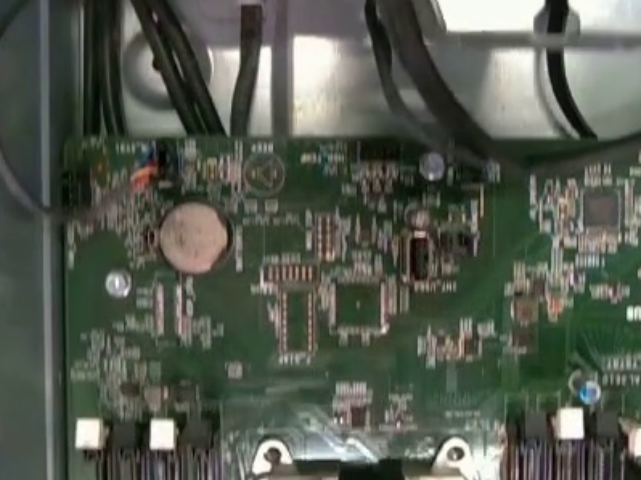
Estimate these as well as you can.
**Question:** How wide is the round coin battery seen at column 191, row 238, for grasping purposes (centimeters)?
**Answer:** About 2.1 centimeters across.

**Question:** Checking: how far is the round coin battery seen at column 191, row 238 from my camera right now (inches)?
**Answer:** Approximately 7.3 inches.

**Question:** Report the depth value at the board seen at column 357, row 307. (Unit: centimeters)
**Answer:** 19.4 centimeters or so.

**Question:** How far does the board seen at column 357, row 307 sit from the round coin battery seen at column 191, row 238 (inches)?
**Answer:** It's about 2.1 inches.

